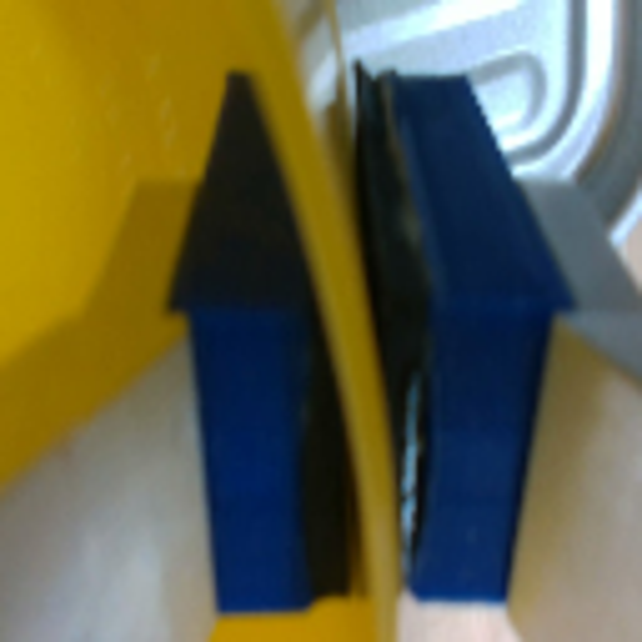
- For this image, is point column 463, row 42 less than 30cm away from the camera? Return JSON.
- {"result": true}
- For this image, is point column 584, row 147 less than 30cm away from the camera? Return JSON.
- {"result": true}
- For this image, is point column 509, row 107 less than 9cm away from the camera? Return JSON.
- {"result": false}
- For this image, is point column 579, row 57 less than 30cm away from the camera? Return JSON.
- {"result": true}
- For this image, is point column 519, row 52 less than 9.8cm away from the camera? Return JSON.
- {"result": false}
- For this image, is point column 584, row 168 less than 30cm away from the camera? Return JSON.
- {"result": true}
